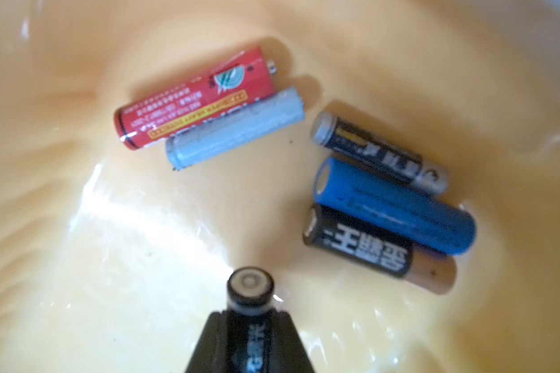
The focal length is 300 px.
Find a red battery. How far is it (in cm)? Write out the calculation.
Position in the image: (231, 86)
Opposite edges: (116, 130), (273, 67)
Span in pixels = √((273 - 116)² + (130 - 67)²) = 169 px
Real span ≈ 4.8 cm
Depth = focal length · real span / span in pixels = 300 · 4.8 / 169 = 8.5 cm
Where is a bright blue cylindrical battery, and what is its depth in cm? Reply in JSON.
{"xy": [349, 190], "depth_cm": 8.8}
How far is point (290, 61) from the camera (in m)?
0.090
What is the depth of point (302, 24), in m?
0.087
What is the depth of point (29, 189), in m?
0.105
